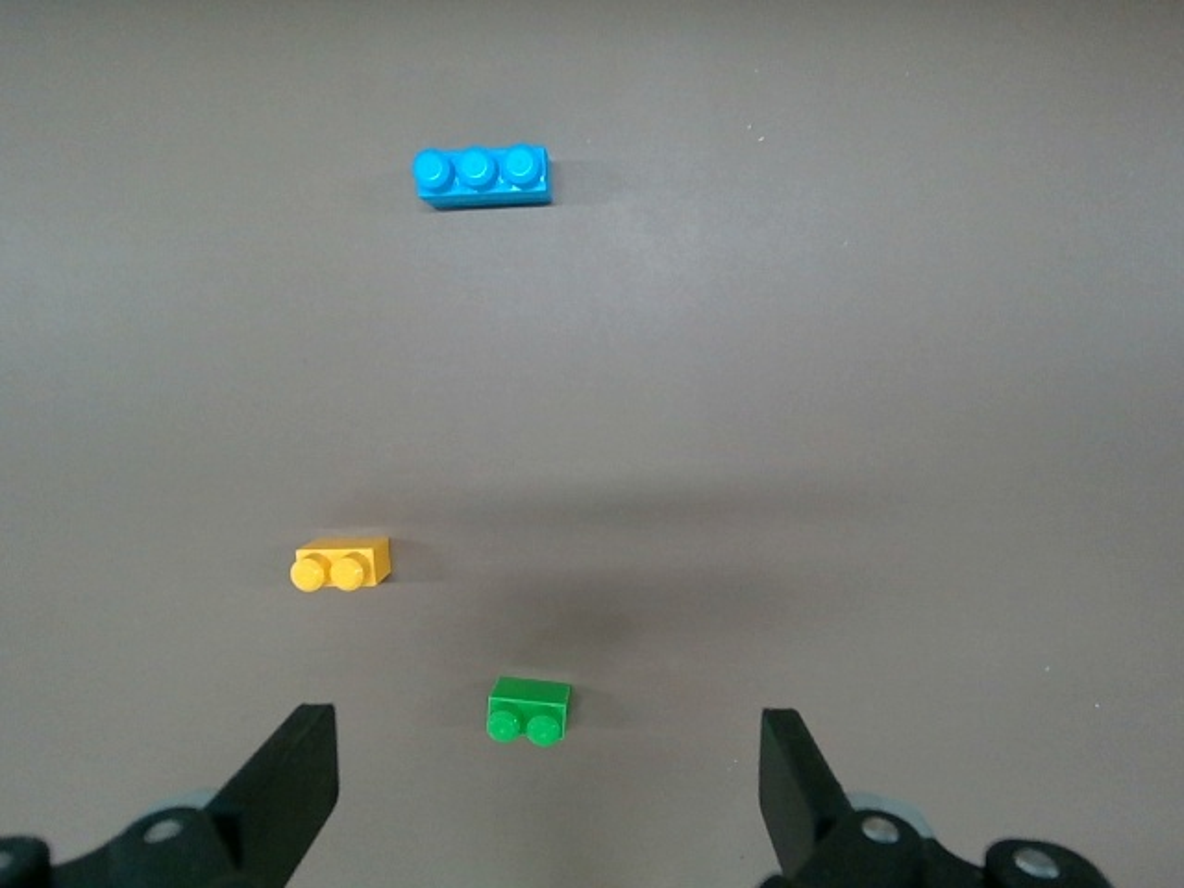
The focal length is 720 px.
Give me a length estimate for the green brick near (528, 709). Report lengths in cm. No need to be exact. Reply in plain English.
Answer: Along its longest axis, the green brick near (528, 709) measures 7 cm.
Let me check the distance from the green brick near (528, 709) to the yellow block near (343, 561). Report lengths in cm. No need to be exact. Reply in plain English.
Answer: The segment joining the green brick near (528, 709) and the yellow block near (343, 561) has a length of 19 cm.
What does the green brick near (528, 709) measure across? Report lengths in cm. No need to be exact. Reply in plain English.
Answer: The estimated width of the green brick near (528, 709) is 5 cm.
